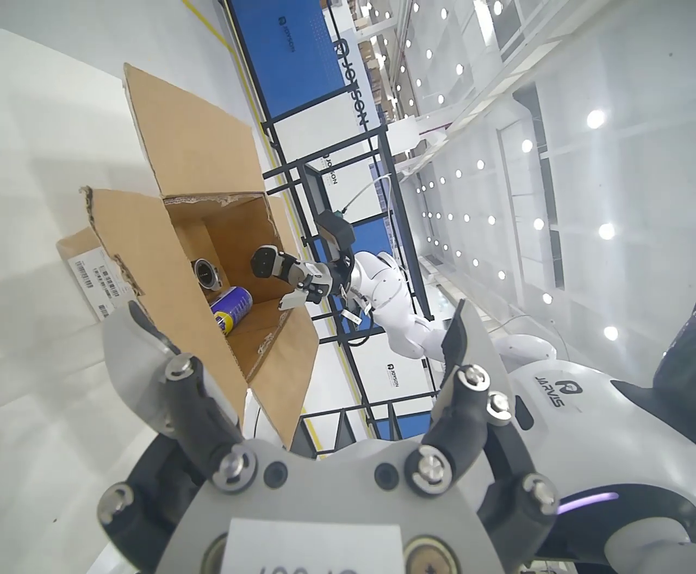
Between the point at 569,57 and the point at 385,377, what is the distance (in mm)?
5116

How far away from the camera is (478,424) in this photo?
2.54 inches

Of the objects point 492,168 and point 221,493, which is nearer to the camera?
point 221,493

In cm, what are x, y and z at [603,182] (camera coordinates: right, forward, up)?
(378.5, 333.7, 151.9)

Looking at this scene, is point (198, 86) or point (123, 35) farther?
point (198, 86)

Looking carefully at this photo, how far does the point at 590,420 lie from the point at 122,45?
2265 mm

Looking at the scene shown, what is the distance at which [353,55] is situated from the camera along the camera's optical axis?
2779 millimetres

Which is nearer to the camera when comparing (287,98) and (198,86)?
(198,86)

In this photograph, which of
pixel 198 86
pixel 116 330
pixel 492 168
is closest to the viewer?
pixel 116 330

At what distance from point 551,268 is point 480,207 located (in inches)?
68.85

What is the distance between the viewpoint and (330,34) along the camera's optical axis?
2.611 meters

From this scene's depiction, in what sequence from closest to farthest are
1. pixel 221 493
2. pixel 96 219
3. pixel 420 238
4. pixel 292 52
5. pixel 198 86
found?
pixel 221 493
pixel 96 219
pixel 198 86
pixel 292 52
pixel 420 238

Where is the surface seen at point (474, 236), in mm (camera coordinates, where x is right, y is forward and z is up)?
(3109, 5630, 1218)

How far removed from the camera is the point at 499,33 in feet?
11.122

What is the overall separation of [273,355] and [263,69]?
3546 millimetres

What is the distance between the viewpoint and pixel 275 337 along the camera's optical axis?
0.427m

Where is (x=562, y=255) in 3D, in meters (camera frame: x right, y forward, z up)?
(3.869, 4.198, 0.606)

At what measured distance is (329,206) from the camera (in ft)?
4.392

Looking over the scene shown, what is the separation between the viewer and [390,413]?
5.397ft

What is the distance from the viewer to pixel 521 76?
375.9 centimetres

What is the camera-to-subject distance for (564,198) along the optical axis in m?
3.897

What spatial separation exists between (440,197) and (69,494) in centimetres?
697.2

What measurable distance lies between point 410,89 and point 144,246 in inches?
256.02
